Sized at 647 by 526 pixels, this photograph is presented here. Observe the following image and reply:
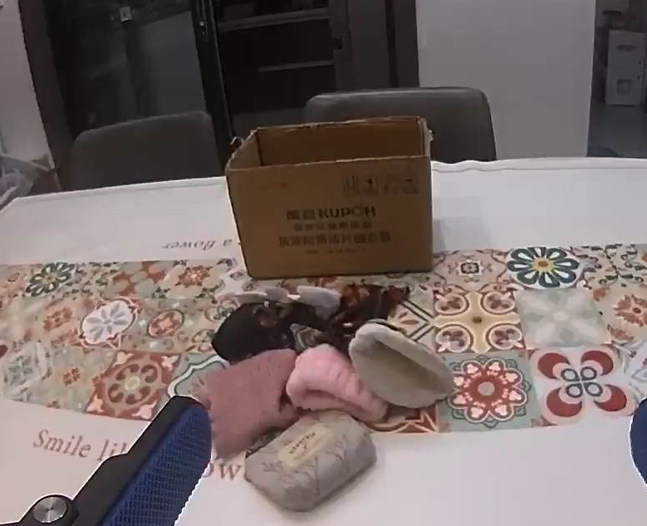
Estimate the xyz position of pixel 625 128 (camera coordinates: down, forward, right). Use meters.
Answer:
(-0.887, 2.830, 1.938)

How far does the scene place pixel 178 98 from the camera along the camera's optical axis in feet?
6.190

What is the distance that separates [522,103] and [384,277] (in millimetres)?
1232

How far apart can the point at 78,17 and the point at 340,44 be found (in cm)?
109.4

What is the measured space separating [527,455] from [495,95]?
4.718 feet

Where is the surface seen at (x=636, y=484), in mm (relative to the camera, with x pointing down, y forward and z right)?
(177, 316, 234)

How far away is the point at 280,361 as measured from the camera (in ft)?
1.476

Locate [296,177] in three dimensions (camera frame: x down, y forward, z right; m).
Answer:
(-0.092, 0.552, -0.031)

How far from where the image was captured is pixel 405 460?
1.278 feet

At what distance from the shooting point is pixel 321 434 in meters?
0.405

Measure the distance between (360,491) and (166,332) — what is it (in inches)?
12.20

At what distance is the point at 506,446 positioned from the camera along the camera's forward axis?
379mm

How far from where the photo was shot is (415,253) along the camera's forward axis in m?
0.586

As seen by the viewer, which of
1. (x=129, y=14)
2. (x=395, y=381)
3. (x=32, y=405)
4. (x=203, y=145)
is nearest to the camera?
(x=395, y=381)

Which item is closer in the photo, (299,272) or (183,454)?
(183,454)

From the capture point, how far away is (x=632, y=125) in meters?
2.874

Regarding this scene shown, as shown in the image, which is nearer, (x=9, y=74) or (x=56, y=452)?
(x=56, y=452)

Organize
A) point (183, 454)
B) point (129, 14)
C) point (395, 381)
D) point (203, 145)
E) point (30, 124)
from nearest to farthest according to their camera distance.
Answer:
point (183, 454)
point (395, 381)
point (203, 145)
point (129, 14)
point (30, 124)

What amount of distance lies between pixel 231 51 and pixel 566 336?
3.571m

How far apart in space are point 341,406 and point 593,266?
1.168 ft

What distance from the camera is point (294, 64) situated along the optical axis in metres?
3.482

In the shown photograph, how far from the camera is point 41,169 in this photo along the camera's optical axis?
1949mm

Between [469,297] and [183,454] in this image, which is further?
[469,297]
